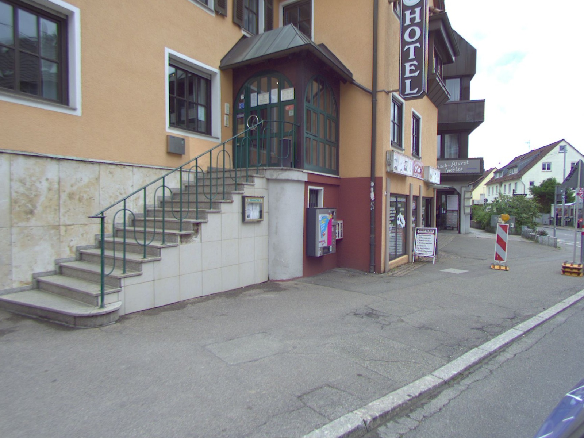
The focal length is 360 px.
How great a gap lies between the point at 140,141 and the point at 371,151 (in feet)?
17.3

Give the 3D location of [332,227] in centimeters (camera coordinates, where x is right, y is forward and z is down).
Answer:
(94, 842, 20)

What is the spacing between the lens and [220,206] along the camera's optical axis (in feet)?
20.3

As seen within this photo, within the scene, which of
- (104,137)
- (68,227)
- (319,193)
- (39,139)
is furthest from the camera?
(319,193)

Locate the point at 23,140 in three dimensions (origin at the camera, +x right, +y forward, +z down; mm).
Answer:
(-3800, 5075, -1074)

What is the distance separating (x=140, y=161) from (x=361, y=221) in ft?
17.4

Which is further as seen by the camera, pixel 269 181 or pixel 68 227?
pixel 269 181

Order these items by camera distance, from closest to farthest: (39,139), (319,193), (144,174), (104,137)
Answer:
(39,139) < (104,137) < (144,174) < (319,193)

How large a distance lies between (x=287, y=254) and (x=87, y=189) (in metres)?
3.78

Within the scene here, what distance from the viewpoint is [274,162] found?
805cm

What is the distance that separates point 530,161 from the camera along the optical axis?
59.6 meters

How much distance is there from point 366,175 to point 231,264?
14.1ft

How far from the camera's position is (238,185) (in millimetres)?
6717

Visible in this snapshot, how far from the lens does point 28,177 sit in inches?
204

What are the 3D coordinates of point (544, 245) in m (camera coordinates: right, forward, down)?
(11.42, 16.58, 1.17)

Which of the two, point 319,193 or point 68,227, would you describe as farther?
point 319,193

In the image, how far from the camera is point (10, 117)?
4931mm

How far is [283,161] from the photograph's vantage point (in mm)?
7331

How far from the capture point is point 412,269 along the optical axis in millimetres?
9259

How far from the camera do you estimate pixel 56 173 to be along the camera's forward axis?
5479 millimetres

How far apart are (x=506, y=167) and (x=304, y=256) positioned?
72342mm

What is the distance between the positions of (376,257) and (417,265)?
181cm
